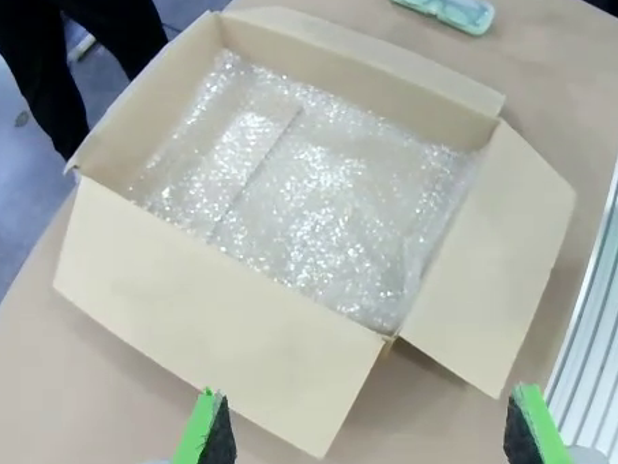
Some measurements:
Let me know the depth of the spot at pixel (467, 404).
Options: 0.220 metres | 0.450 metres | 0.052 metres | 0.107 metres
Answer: 0.450 metres
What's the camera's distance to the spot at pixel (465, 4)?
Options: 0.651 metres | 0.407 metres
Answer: 0.651 metres
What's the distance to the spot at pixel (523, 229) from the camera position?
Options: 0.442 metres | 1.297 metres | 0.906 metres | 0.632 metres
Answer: 0.442 metres
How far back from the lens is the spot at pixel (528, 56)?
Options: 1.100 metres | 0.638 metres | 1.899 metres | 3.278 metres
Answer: 0.638 metres
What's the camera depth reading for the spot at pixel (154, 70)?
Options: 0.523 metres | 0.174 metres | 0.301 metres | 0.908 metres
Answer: 0.523 metres
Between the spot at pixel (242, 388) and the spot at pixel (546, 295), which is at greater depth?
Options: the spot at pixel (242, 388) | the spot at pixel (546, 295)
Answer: the spot at pixel (546, 295)
